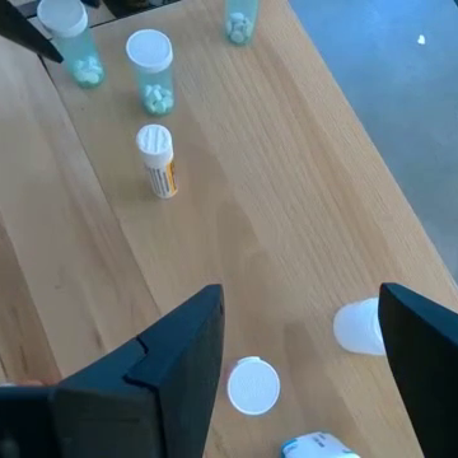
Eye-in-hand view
Please report the left/right offset of the white cap seen at column 255, row 384 from the gripper.
-> left by 0.7 inches
How far from the camera would you say the white cap seen at column 255, row 384 is?
1) 16.1 inches 2) 8.0 inches
-> 2
